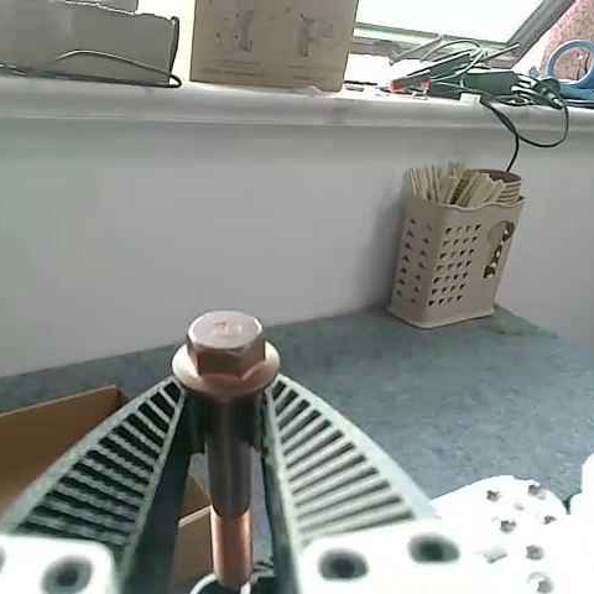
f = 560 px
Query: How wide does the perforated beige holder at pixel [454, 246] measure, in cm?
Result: I'd say 14 cm.
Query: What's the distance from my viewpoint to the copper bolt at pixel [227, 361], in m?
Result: Its depth is about 0.11 m.
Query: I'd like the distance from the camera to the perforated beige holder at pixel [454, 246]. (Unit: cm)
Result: Roughly 66 cm.
